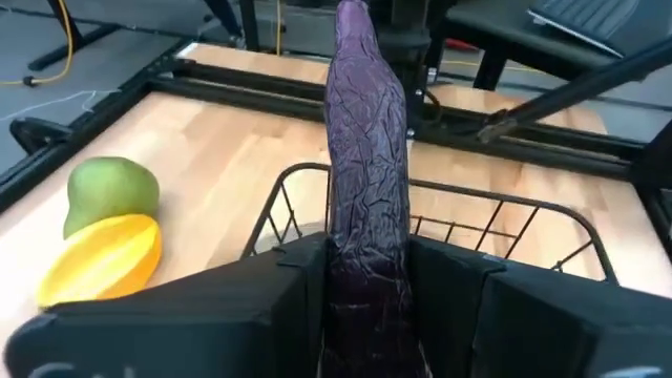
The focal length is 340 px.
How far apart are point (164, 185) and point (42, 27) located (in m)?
3.30

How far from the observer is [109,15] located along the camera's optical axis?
286.7cm

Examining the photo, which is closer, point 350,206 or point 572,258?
point 350,206

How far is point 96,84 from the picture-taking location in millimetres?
2132

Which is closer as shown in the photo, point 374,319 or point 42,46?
point 374,319

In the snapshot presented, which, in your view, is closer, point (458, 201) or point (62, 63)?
point (458, 201)

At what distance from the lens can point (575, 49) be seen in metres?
0.56

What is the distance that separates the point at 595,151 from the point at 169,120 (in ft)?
2.07

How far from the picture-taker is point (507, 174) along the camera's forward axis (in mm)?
463

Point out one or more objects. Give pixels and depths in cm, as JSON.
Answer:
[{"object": "purple eggplant", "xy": [365, 125], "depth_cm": 9.6}, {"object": "green fruit", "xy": [111, 194], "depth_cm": 32.6}]

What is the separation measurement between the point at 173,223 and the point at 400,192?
35.3 centimetres

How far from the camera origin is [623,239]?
15.38 inches

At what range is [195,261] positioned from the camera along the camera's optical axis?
34.8 cm

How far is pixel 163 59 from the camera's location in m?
0.60

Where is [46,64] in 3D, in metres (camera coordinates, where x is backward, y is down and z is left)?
(-2.296, -0.871, 1.994)

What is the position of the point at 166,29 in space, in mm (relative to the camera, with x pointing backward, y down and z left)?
(-2694, -1298, 1379)

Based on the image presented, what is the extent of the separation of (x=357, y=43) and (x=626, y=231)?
0.46 metres

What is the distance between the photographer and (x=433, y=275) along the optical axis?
0.257ft
